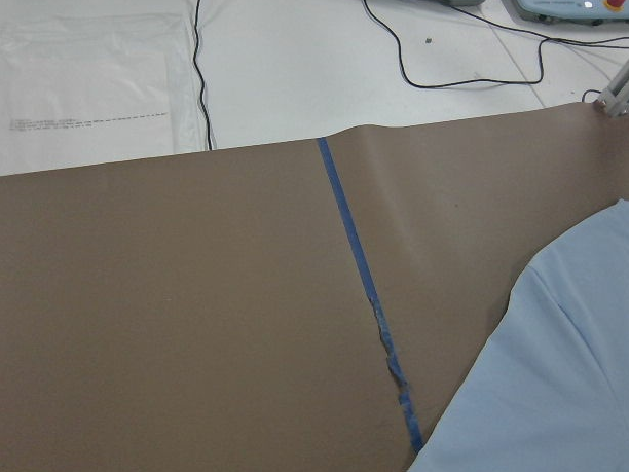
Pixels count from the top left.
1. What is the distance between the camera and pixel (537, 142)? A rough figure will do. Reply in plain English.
The z-distance from the camera to pixel (537, 142) is 57cm.
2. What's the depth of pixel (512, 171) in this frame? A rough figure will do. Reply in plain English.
Pixel (512, 171) appears at a camera distance of 54cm.
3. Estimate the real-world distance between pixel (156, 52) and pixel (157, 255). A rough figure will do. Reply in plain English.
The estimated distance from pixel (157, 255) to pixel (156, 52) is 43cm.
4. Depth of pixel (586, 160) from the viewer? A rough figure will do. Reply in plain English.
In camera coordinates, pixel (586, 160) has a depth of 56cm.
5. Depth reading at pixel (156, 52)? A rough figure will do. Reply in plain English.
The camera sees pixel (156, 52) at a depth of 73cm.
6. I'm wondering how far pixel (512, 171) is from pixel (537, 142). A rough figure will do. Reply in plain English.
A straight line from pixel (537, 142) to pixel (512, 171) would be 6cm long.
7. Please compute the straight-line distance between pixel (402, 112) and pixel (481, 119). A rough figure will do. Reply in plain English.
Pixel (402, 112) and pixel (481, 119) sit about 17cm from each other.
